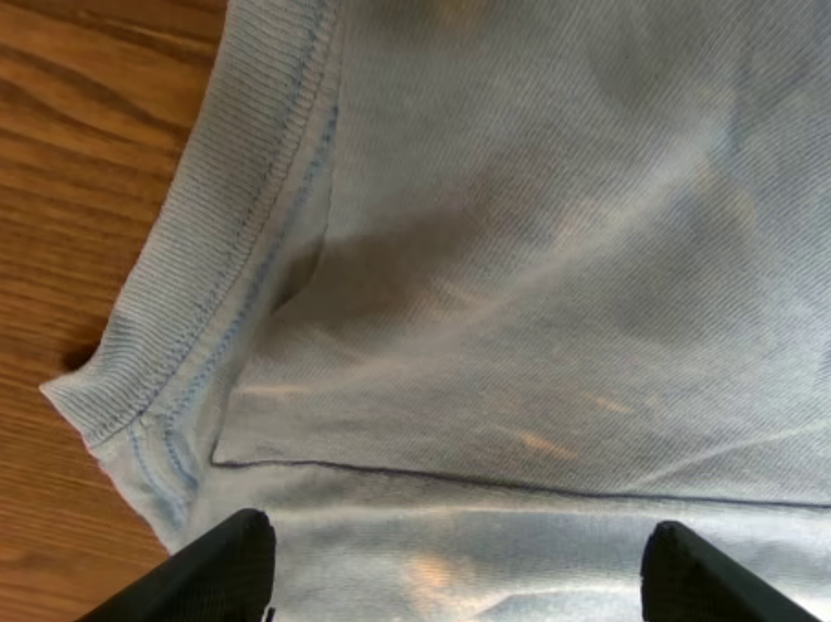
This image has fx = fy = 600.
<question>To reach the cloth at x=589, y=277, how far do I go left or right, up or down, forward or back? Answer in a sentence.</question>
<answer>Go 2.4 centimeters right, 3.2 centimeters up and 3.3 centimeters forward.</answer>
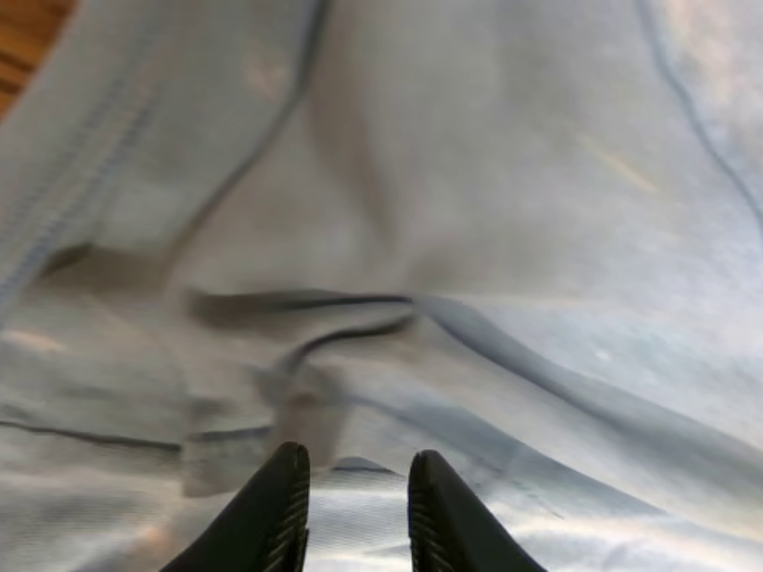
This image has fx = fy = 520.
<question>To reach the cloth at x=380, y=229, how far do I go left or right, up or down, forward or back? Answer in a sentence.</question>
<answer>Go 0.5 centimeters right, 3.2 centimeters up and 4.1 centimeters forward.</answer>
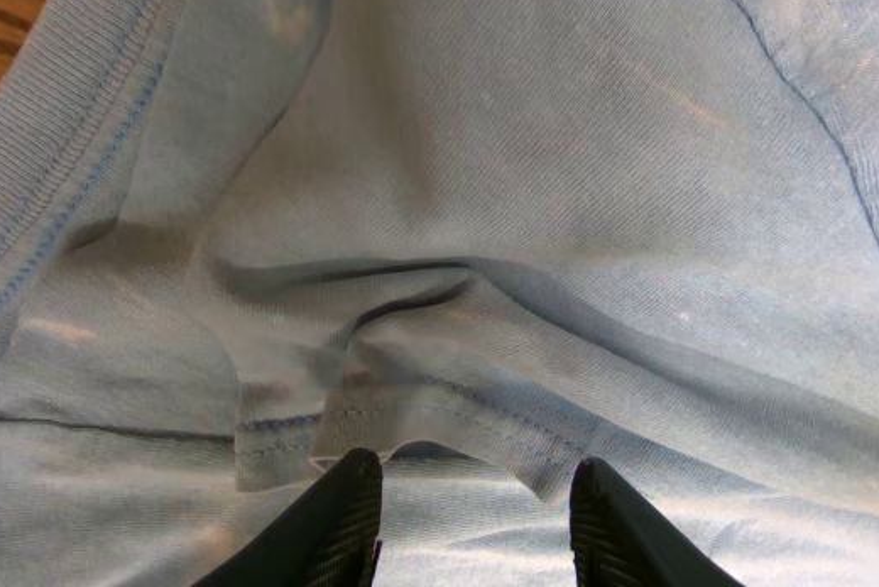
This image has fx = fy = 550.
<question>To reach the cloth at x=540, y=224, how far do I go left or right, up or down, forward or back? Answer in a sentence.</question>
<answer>Go 1.2 centimeters right, 3.6 centimeters up and 2.9 centimeters forward.</answer>
